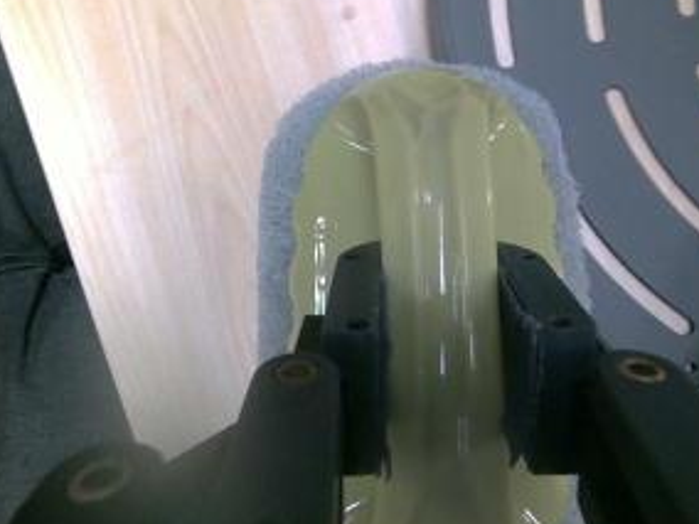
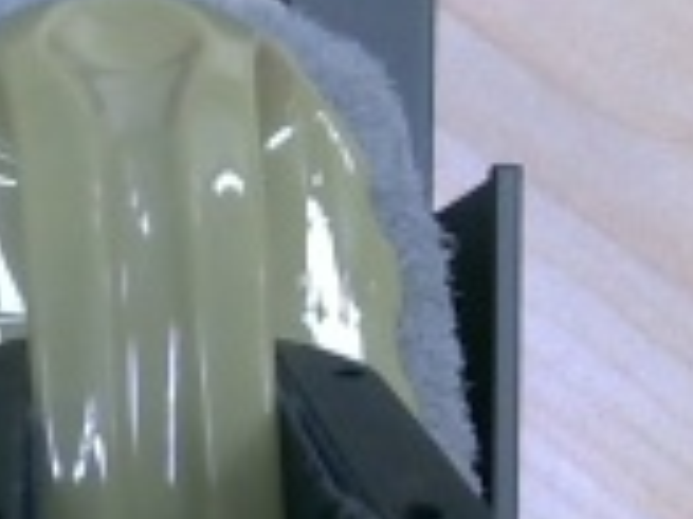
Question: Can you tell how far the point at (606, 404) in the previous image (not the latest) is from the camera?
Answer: 6.5 cm.

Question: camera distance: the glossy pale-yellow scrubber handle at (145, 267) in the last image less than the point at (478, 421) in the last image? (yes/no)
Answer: yes

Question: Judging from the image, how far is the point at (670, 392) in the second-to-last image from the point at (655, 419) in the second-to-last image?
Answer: The distance is about 0.7 cm.

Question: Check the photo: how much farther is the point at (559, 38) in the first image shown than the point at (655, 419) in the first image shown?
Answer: About 16.3 cm further away.

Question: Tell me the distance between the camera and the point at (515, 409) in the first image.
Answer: 8.1 cm from the camera.

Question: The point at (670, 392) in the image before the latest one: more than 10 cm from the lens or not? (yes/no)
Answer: no

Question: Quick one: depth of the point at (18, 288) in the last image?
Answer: The point at (18, 288) in the last image sits about 10.5 cm away.

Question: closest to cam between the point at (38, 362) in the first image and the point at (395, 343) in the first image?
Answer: The point at (395, 343) in the first image, I think.

